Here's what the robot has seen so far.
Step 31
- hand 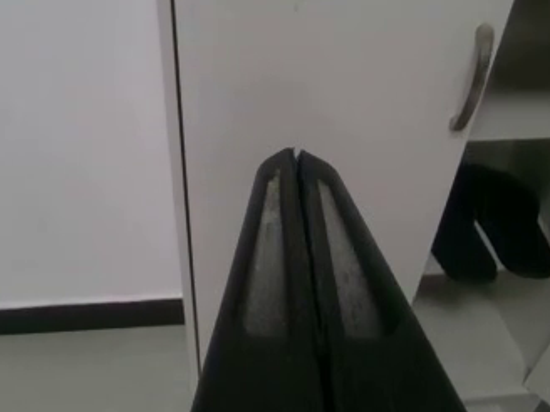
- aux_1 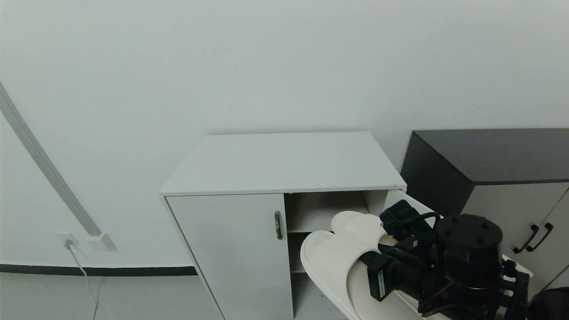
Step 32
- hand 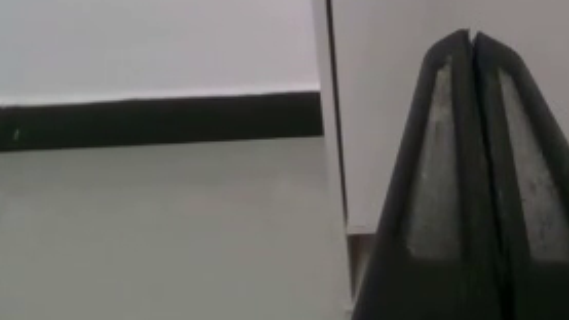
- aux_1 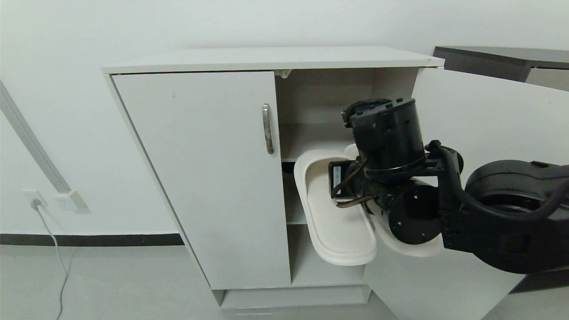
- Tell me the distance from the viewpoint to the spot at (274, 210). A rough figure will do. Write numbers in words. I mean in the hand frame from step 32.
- seven hundred seventy-six millimetres
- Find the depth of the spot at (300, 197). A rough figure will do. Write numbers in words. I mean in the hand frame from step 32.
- seven hundred eighty-one millimetres
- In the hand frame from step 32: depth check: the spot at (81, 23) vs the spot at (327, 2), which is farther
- the spot at (81, 23)
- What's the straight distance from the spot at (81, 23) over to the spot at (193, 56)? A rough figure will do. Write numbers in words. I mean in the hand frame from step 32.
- one hundred eighteen millimetres
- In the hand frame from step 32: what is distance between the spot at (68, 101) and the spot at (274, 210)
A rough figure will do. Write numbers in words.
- two hundred sixty-seven millimetres
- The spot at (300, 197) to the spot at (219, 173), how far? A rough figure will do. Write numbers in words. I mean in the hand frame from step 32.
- one hundred four millimetres
